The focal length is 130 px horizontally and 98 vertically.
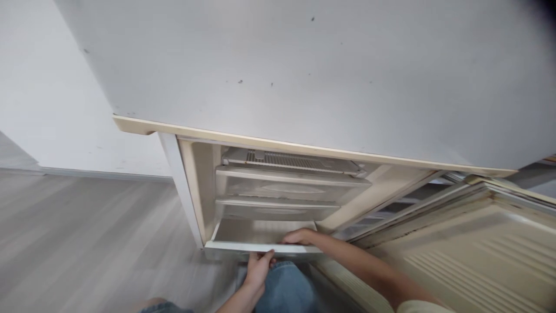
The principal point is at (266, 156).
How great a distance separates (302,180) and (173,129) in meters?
0.280

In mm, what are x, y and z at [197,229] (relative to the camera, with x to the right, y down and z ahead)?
(-224, 311, 435)

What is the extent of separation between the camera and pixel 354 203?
1.335 feet

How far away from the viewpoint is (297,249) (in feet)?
1.385

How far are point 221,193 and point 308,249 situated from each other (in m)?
0.371

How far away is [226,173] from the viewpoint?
289 mm

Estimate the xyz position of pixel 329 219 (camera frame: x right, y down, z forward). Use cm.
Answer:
(22.7, 29.8, 48.6)

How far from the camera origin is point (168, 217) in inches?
28.55

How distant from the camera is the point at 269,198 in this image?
1.190 feet

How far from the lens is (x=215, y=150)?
0.880 feet

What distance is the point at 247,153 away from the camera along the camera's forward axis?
14.06 inches

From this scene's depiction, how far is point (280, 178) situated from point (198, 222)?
1.031ft

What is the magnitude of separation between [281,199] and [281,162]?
13.6cm

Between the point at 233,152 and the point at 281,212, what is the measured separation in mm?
344

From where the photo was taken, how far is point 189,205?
32.2cm

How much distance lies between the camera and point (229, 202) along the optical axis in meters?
0.380

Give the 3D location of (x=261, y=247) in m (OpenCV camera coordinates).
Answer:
(-0.017, 0.368, 0.416)
